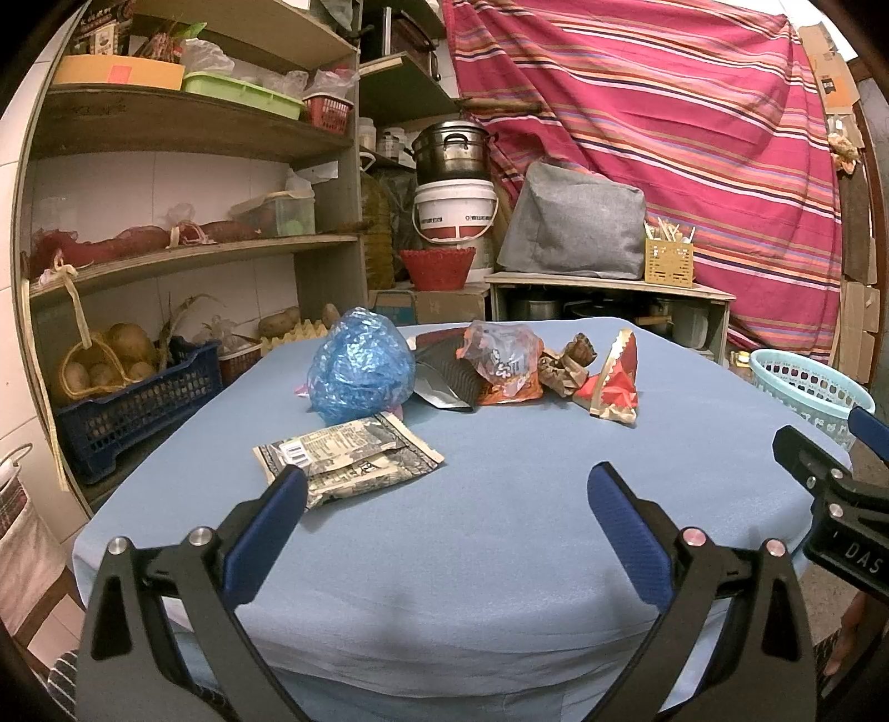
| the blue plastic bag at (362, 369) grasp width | 10.3 cm |
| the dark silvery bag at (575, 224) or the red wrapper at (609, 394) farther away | the dark silvery bag |
